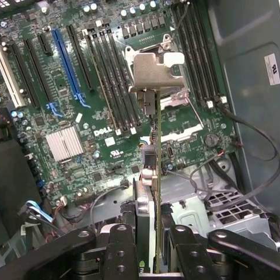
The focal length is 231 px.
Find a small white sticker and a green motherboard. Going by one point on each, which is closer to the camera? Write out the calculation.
Small white sticker: at (273, 69), depth ~ 22.7 cm
Green motherboard: at (93, 105), depth ~ 33.3 cm
Depths: 22.7 < 33.3
Answer: small white sticker
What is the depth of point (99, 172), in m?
0.351
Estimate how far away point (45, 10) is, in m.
0.306
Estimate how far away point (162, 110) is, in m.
0.339
